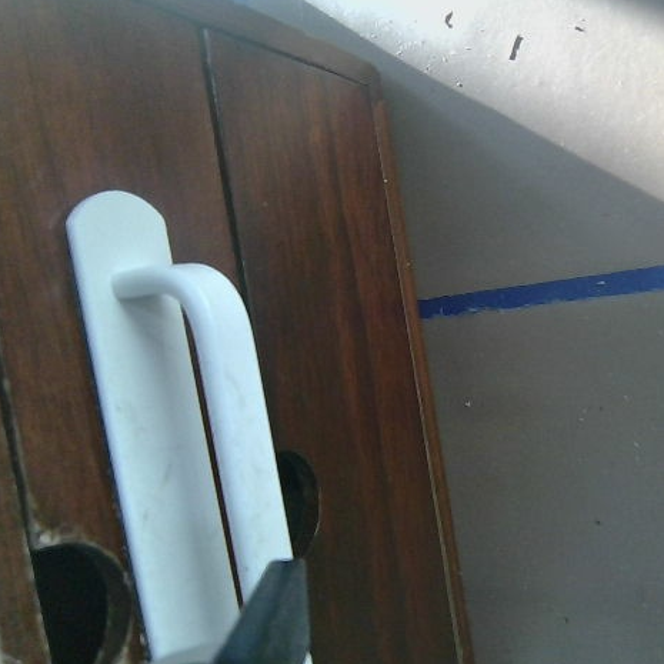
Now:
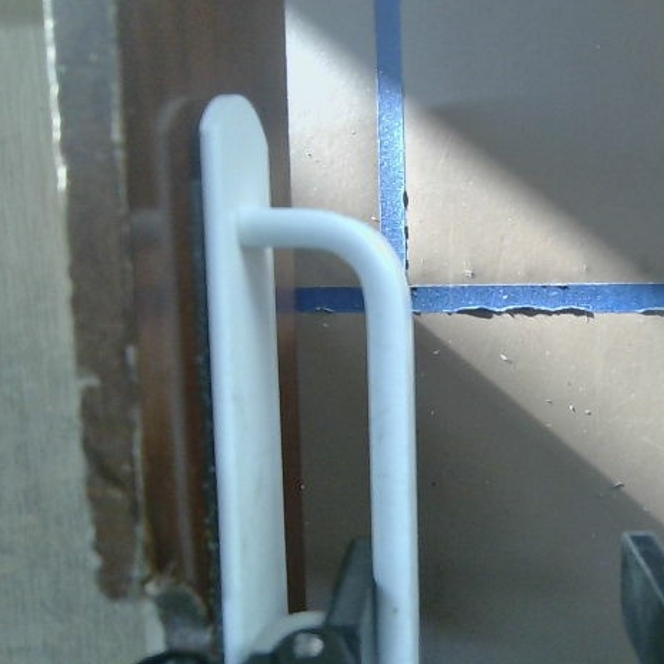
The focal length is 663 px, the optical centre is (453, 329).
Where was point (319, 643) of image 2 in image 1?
on the gripper
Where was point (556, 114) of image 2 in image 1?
out of view
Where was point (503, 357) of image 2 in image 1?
out of view
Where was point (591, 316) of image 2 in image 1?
out of view
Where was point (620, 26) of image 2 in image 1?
out of view
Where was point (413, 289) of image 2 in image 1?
out of view
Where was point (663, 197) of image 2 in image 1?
out of view
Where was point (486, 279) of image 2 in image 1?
out of view
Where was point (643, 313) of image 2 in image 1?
out of view
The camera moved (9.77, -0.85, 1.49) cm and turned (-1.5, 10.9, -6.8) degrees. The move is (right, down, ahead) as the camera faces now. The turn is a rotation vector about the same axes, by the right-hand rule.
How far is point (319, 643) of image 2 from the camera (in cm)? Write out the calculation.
Match in image 1: it moves with the camera, so can't triangulate
Estimated depth: about 10.9 cm
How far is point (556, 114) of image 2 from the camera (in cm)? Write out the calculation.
Match in image 1: out of view, so can't triangulate
Estimated depth: about 22.9 cm
